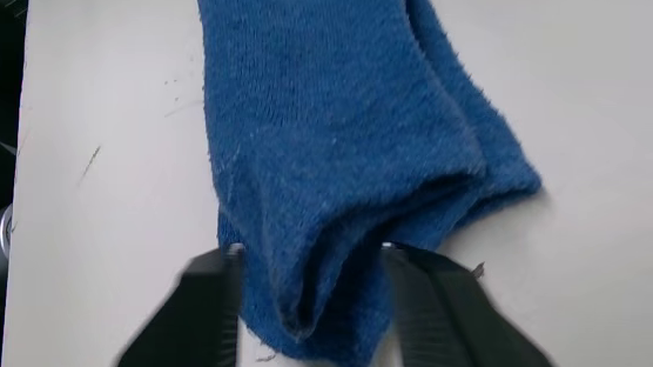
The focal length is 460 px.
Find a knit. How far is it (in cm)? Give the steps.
Position in the image: (354, 135)
Endpoints: (211, 159), (507, 126)
Span in the image = sqrt((507 - 211)^2 + (159 - 126)^2) = 298 px
Actual span: about 8.3 cm
Distance from the camera = focal length * actual span / span in the image = 460 * 8.3 / 298 = 12.8 cm
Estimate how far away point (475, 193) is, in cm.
11.5
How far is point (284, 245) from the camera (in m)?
0.103
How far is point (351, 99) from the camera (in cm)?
13.0
